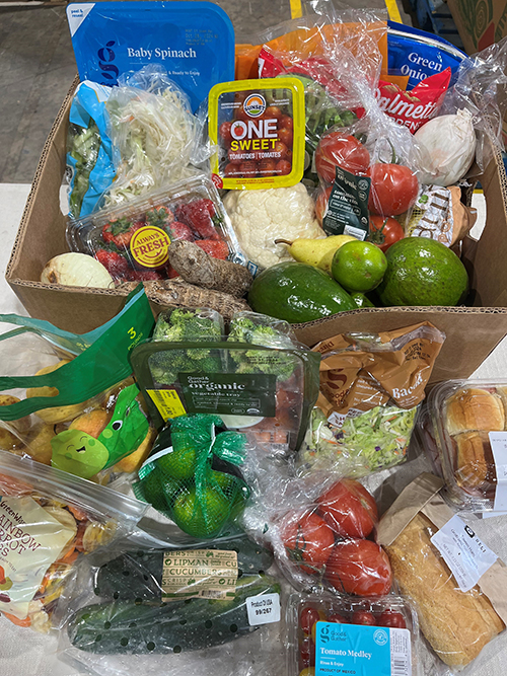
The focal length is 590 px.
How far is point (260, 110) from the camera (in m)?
0.76
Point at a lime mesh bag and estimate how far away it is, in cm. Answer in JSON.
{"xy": [196, 474], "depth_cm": 61.8}
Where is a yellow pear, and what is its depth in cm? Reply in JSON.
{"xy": [316, 249], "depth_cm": 72.8}
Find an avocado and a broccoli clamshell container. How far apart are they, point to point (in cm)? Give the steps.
Avocado: pixel (297, 293), depth ≈ 65.8 cm
Broccoli clamshell container: pixel (229, 375), depth ≈ 59.3 cm
Difference across the image ≈ 11.4 cm
Depth difference = 65.8 - 59.3 = 6.5 cm
Straight-line distance = sqrt(difference across the image^2 + depth difference^2) = sqrt(11.4^2 + 6.5^2) = 13.1 cm
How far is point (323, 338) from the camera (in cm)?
65.4
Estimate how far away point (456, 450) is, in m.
0.67
